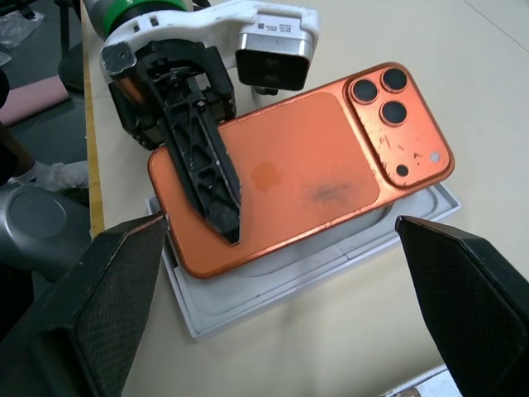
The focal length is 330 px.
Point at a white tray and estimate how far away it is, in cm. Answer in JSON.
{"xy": [216, 302], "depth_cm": 19.4}
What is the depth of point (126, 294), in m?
0.070
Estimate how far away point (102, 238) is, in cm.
7.1
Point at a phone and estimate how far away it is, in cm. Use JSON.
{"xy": [329, 155], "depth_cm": 18.6}
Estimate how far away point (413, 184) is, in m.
0.182
